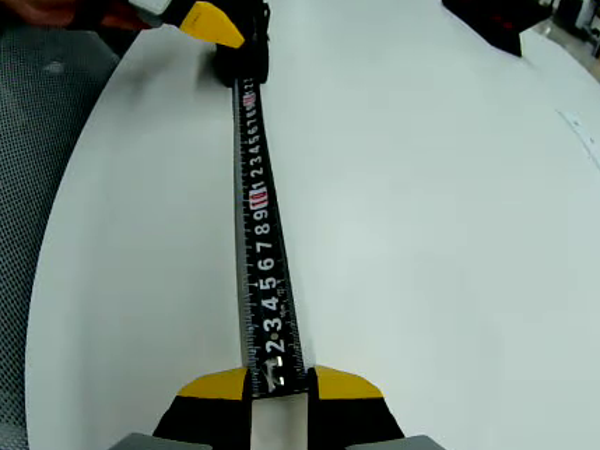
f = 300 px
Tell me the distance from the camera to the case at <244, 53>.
21.3cm
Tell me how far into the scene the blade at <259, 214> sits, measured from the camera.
15.7cm
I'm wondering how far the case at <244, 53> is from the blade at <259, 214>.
14.9cm
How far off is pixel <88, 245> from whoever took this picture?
15.5cm
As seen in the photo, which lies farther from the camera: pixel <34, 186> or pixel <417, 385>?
pixel <34, 186>
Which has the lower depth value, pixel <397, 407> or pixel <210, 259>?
pixel <397, 407>
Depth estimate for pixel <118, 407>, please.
11.2cm
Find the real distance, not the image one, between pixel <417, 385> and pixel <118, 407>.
15.5cm
